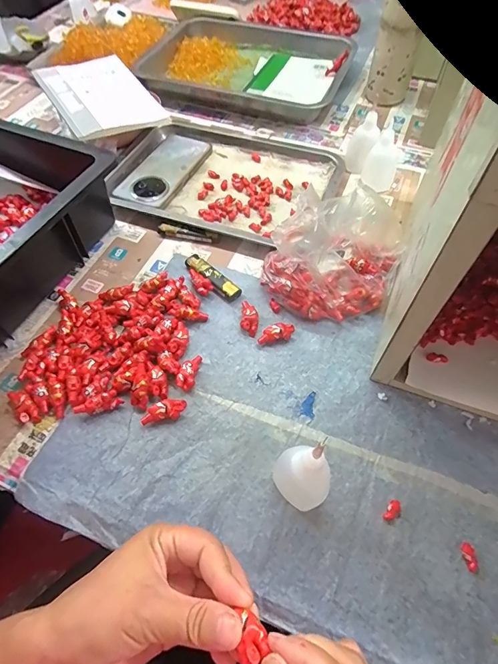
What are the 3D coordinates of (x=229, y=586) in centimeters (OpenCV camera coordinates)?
(-1.2, 15.1, 22.7)

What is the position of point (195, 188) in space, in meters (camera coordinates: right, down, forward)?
(-0.076, -0.202, 0.538)

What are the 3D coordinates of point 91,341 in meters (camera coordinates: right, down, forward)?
(-0.160, 0.009, 0.389)

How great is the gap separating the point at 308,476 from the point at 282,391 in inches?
4.40

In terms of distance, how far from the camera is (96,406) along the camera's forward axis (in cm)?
35.2

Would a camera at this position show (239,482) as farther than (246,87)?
No

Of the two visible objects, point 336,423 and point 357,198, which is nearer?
point 336,423

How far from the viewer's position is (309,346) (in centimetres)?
40.1

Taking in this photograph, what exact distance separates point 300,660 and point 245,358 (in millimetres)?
245

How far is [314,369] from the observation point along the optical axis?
38.6cm

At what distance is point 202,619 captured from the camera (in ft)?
0.697

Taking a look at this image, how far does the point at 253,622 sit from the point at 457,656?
0.161 metres

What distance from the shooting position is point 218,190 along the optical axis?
0.539 metres

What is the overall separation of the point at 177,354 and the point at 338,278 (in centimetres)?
20.1

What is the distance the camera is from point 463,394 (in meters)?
0.359

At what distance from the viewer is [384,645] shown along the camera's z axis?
26.8cm

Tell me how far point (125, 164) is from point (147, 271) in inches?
8.15

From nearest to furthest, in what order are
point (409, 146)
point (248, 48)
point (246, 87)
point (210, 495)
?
point (210, 495) → point (409, 146) → point (246, 87) → point (248, 48)

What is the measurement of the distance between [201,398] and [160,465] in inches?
2.77

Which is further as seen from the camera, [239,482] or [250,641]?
[239,482]

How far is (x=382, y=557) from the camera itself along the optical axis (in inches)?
11.71

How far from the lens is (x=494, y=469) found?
332 millimetres

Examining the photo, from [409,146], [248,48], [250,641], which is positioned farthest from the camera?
[248,48]
